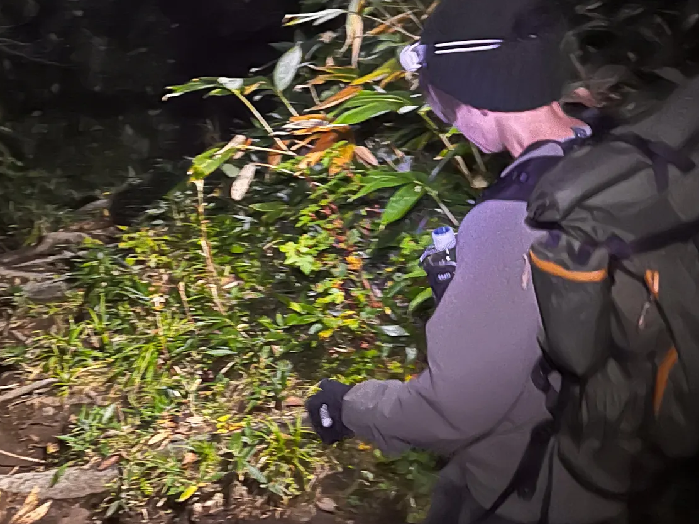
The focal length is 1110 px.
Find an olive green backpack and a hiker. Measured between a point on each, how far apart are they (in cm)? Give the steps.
Olive green backpack: at (655, 285), depth ≈ 171.5 cm
Hiker: at (555, 347), depth ≈ 165.5 cm
Offset across the image ≈ 19.5 cm
Depth offset = 171.5 − 165.5 = 6.0 cm
Distance = √(offset across the image² + depth offset²) = √(19.5² + 6.0²) = 20.4 cm
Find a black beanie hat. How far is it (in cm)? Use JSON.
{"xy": [497, 39], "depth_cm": 176.0}
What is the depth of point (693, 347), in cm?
175.2
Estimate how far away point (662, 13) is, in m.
2.425
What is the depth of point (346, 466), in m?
2.741
